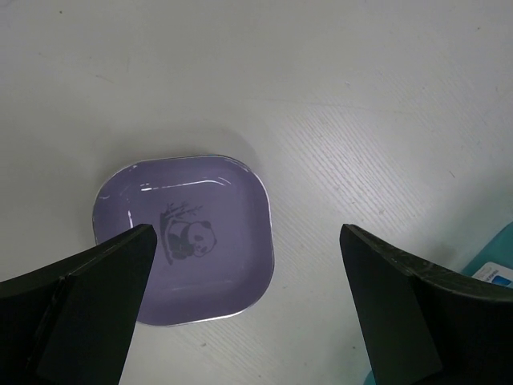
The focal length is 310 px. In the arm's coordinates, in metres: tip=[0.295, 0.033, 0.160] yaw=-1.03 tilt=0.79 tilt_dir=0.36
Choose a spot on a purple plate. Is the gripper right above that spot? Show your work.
Purple plate: at (205, 204)
Spot straight below the gripper: (225, 197)
Offset right in the picture ≈ -0.018 m
Offset up in the picture ≈ -0.005 m
Picture right, in the arm's axes = (cos(yaw), sin(yaw)) = (cos(-1.03), sin(-1.03)) = (0.515, -0.857)
Picture up, in the arm's axes = (-sin(yaw), cos(yaw)) = (0.857, 0.515)
Move = offset right · picture right + offset up · picture up = -0.018 · (0.515, -0.857) + (-0.005) · (0.857, 0.515) = (-0.014, 0.013) m
Target = tip + move = (0.295, 0.033) + (-0.014, 0.013) = (0.281, 0.046) m
Distance to move = √((-0.014)² + 0.013²) = 0.019 m
Lined up (within 0.02 m)? 0.019 < 0.02, so yes
